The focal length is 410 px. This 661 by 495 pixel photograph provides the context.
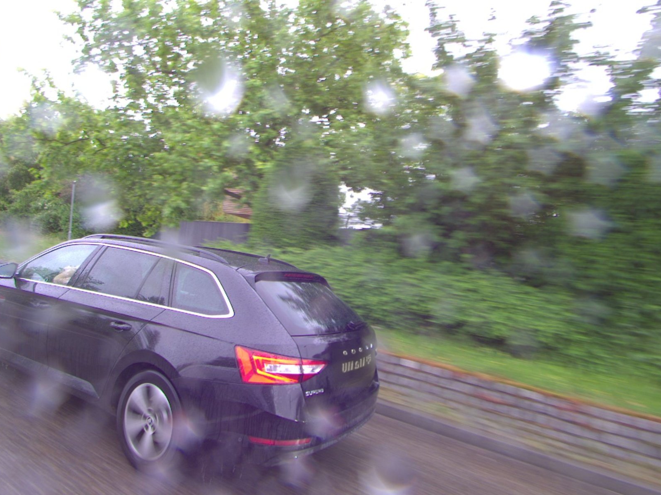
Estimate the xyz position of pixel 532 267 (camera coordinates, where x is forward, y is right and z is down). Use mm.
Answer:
(6710, 3220, 319)

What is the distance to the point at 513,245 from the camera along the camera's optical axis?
719 cm

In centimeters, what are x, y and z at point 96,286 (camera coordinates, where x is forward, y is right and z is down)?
(307, -182, 29)

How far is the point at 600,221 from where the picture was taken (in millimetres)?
5596

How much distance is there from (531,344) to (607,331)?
946 millimetres

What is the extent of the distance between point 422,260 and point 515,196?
1730 mm

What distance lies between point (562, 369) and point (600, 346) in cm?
72

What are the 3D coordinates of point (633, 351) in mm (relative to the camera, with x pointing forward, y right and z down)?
(5437, 3884, 1292)

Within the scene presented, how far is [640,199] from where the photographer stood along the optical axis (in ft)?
17.5

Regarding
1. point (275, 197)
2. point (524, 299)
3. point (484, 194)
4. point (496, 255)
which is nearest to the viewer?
point (524, 299)

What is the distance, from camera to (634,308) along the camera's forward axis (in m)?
5.37

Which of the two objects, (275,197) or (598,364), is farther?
(275,197)

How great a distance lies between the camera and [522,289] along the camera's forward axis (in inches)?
246

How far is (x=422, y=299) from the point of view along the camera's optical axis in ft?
20.8

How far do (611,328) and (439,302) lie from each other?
7.16 ft

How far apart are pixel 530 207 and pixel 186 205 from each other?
7676 mm

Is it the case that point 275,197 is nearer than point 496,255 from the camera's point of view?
No

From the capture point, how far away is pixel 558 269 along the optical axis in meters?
6.04

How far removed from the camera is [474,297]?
6042mm

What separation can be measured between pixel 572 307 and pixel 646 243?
1134 millimetres

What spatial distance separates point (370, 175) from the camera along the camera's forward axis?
7.75 meters

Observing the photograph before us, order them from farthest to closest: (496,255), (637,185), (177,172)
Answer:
(177,172) > (496,255) > (637,185)

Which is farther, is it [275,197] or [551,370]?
[275,197]
